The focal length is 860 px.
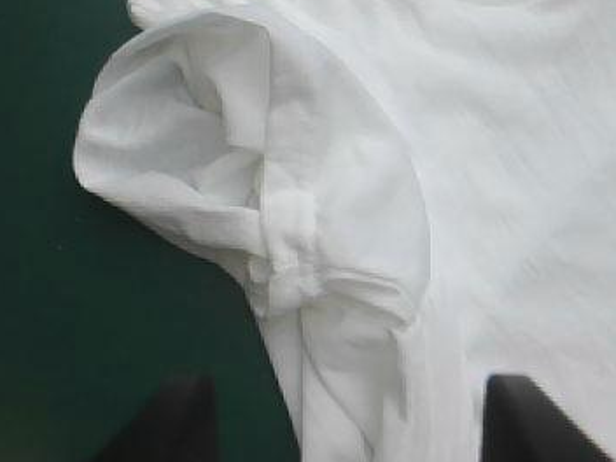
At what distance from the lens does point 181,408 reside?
4.13 inches

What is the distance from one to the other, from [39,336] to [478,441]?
0.18 metres

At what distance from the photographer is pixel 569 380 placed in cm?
34.2

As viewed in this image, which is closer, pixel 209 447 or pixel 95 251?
pixel 209 447

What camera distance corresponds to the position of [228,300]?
0.35 meters

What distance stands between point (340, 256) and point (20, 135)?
14.9 centimetres

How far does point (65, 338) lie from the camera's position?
34.9 cm

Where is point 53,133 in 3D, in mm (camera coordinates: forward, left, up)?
(361, 104, 40)

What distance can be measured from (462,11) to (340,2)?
52 millimetres

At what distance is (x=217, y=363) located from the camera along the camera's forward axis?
13.65 inches

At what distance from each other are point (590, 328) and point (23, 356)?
225 mm

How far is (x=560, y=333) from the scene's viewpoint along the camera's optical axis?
0.34m

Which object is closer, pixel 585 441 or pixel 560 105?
pixel 585 441

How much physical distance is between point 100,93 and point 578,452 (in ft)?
0.93

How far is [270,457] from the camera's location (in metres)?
0.34

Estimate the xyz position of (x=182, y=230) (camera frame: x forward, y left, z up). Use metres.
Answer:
(0.331, 0.047, 0.000)

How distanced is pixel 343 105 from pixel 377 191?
3.4 cm

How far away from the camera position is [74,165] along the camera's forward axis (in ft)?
1.12

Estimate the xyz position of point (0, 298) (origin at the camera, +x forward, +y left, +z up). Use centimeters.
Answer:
(35.1, 12.1, -2.7)

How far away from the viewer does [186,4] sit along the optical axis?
1.115 feet
